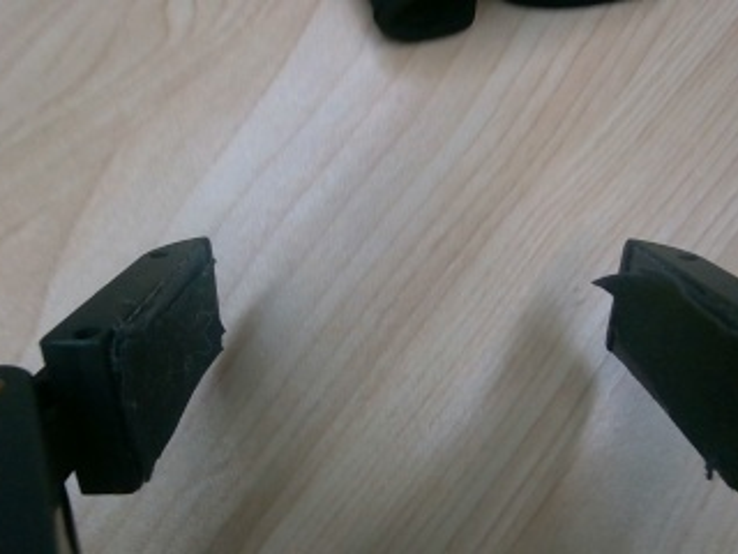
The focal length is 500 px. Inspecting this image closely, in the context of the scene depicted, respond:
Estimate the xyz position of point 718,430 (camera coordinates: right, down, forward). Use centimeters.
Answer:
(5.1, 2.2, 7.1)

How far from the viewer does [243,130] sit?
0.12m

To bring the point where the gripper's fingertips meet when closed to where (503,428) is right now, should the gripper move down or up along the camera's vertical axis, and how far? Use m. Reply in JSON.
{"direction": "down", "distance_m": 0.029}

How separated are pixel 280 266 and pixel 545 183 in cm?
6.6

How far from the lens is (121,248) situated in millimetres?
114

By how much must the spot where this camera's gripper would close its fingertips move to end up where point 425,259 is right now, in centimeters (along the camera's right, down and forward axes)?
(0.0, -0.6, 0.2)

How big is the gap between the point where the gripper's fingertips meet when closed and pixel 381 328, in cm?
1.4

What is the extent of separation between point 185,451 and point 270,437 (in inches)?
0.67

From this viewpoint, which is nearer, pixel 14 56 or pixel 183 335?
pixel 183 335

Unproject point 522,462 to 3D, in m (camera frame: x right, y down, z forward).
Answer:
(0.031, 0.038, 0.100)

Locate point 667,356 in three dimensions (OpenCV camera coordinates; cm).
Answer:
(5.0, 1.3, 8.2)

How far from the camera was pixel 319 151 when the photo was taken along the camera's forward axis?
4.80 inches

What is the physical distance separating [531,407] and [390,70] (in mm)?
90

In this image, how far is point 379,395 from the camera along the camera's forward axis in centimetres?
10.4

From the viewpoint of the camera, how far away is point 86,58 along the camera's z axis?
130 mm

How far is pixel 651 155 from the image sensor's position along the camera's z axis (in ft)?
0.40

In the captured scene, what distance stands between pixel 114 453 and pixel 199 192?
2.65 inches

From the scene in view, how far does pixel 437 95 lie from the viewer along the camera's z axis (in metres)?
0.13

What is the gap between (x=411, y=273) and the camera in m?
0.11

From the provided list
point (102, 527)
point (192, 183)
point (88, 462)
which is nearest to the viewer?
point (88, 462)

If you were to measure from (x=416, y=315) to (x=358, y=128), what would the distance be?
0.162 ft

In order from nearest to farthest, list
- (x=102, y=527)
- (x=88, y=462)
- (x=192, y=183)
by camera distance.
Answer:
(x=88, y=462) → (x=102, y=527) → (x=192, y=183)

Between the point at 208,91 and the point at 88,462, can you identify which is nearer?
the point at 88,462

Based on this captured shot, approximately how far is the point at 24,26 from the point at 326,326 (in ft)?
0.38

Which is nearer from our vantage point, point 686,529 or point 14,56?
point 686,529

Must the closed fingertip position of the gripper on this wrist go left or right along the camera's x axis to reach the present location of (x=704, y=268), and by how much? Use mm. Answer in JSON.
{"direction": "right", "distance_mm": 43}

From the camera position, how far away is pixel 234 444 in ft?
0.33
